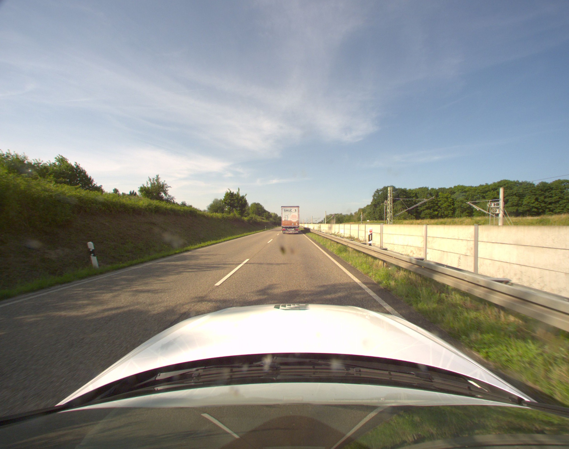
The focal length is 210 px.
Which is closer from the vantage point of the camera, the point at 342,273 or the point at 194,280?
the point at 194,280

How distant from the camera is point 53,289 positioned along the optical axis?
502cm

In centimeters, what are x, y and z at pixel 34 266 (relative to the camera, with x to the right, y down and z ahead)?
(-870, 146, 729)

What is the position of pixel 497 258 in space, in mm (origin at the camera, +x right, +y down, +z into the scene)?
(11884, 1969, 12102)

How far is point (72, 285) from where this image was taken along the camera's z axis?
533 cm

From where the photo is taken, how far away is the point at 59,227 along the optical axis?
32.2 feet

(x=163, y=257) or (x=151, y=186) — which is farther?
(x=151, y=186)

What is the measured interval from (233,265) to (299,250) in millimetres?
4715

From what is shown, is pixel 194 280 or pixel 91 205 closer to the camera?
pixel 194 280

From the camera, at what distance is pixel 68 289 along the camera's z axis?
16.5 ft

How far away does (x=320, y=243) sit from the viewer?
16.3 m

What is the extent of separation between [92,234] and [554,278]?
21983mm

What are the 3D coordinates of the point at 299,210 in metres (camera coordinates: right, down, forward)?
(1.50, -1.84, 30.02)

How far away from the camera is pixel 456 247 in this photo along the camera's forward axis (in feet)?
49.5

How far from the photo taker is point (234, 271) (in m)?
6.93

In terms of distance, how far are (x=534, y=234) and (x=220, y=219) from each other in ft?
112

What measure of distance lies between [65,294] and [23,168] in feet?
108

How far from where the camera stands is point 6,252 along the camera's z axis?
7104mm

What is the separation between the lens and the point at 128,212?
15.8 m

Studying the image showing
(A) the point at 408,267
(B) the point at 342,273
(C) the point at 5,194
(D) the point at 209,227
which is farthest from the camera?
(D) the point at 209,227

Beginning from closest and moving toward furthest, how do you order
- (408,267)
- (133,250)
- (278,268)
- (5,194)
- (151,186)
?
(408,267)
(278,268)
(5,194)
(133,250)
(151,186)

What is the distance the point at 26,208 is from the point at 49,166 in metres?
25.3

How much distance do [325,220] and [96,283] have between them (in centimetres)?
7051
